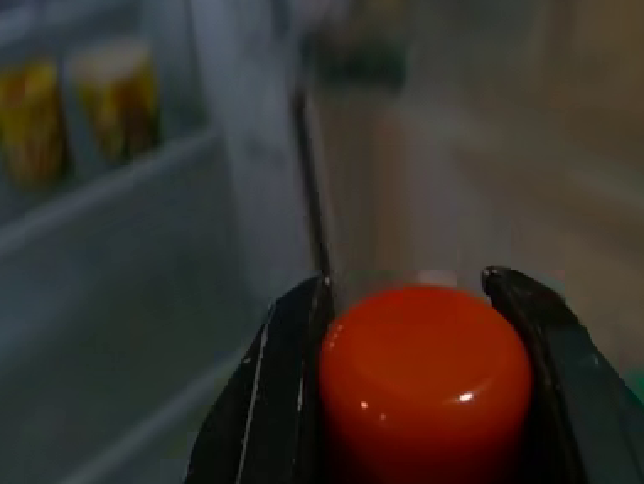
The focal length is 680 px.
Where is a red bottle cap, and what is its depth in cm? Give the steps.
Pixel: (425, 375)
Edge pixels: (326, 442), (520, 429)
Size in the image = √((520 - 326)² + (442 - 429)²) = 194 px
Actual size ≈ 2.1 cm
Depth = focal length · actual size / size in the image = 680 · 2.1 / 194 = 7.4 cm
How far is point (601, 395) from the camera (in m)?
0.07
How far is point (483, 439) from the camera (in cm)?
7.0
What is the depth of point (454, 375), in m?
0.07
